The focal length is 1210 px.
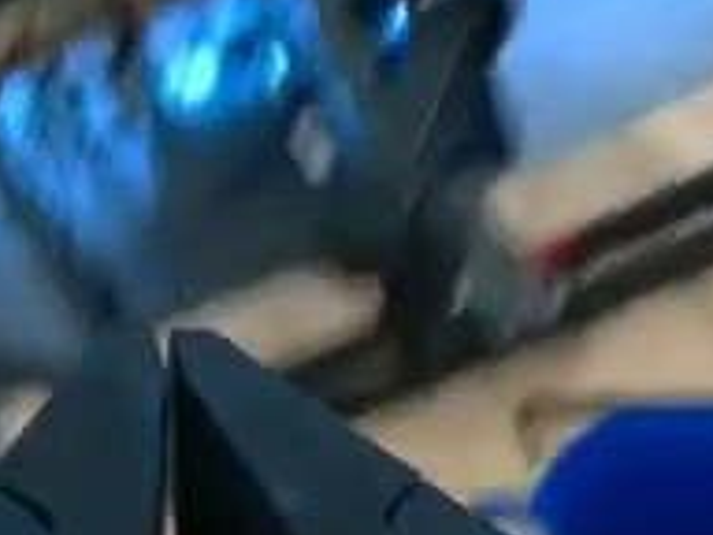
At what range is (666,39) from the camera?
9.114 feet

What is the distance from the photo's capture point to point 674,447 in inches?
19.26

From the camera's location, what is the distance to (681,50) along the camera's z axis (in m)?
2.735

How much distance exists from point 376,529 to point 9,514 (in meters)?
0.021

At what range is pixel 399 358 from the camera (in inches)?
34.41

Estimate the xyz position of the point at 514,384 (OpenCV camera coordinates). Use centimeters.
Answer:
(9.8, 7.5, 84.8)

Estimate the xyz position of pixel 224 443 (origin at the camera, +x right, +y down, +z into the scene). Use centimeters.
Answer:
(-1.0, 1.2, 8.6)

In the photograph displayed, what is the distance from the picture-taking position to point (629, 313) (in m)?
0.866

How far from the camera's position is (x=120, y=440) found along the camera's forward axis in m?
0.080

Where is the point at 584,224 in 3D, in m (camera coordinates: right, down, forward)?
(0.158, -0.033, 0.937)

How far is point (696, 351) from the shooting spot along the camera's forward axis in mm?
827

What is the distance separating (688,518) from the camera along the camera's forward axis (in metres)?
0.505

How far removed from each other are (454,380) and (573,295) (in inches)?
4.03

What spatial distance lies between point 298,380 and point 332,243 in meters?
0.130

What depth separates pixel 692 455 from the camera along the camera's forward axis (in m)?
0.488
